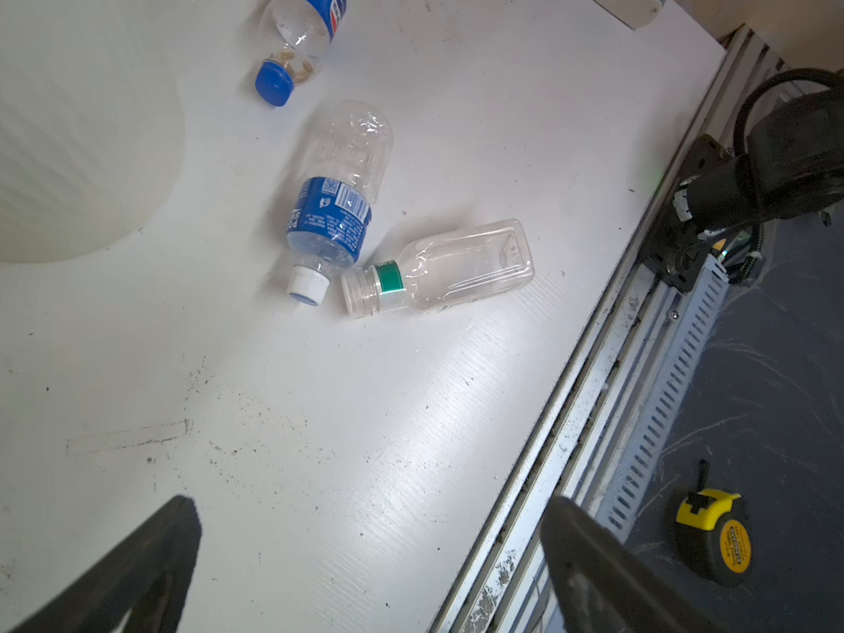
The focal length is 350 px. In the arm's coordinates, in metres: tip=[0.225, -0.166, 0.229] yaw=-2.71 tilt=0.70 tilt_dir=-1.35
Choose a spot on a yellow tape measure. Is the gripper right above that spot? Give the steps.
Yellow tape measure: pixel (713, 537)
Where the gripper would land: (323, 437)
Gap right in the picture ~ 0.355 m
Gap up in the picture ~ -0.087 m
Picture right, in the arm's axes = (cos(yaw), sin(yaw)) = (cos(-2.71), sin(-2.71)) = (-0.908, -0.418)
Picture up, in the arm's axes = (-sin(yaw), cos(yaw)) = (0.418, -0.908)
Move = gap right * picture right + gap up * picture up = 0.355 * (-0.908, -0.418) + (-0.087) * (0.418, -0.908) = (-0.359, -0.069) m
Goal = tip + move = (0.225, -0.166) + (-0.359, -0.069) = (-0.134, -0.235) m
Distance to move = sqrt((-0.359)**2 + (-0.069)**2) = 0.366 m
Lined up (within 0.02 m)? 0.366 >= 0.02, so no
